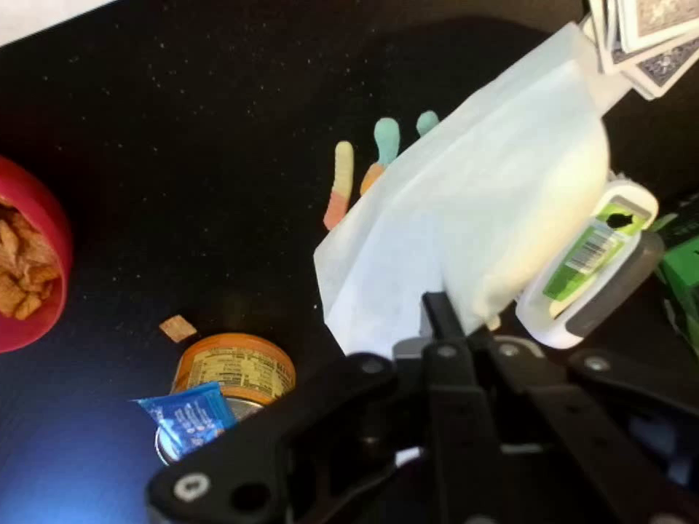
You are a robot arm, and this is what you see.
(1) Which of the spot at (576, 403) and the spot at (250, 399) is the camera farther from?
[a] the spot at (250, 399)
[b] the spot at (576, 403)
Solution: a
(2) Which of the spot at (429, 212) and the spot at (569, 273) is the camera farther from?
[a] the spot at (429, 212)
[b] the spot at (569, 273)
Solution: b
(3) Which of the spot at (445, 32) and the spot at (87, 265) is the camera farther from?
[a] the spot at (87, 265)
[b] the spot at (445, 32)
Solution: a
